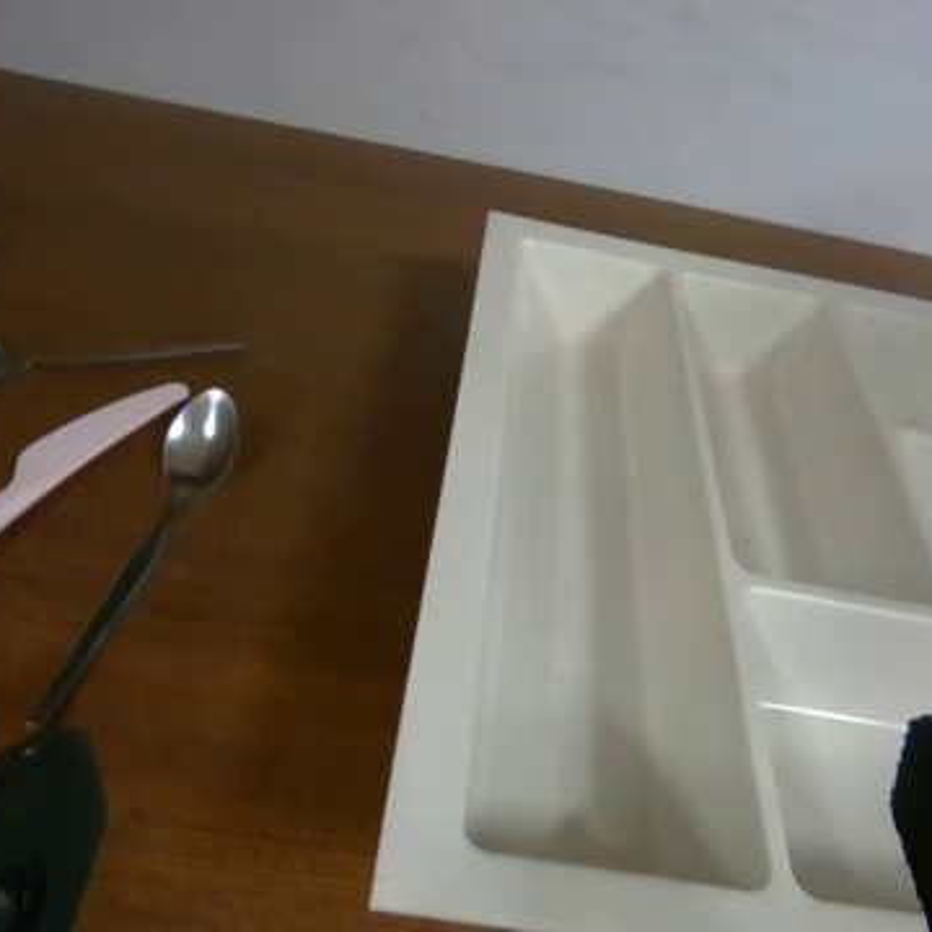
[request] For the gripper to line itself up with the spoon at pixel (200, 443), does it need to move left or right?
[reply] left
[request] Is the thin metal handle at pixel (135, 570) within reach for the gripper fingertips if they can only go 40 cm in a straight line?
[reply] yep
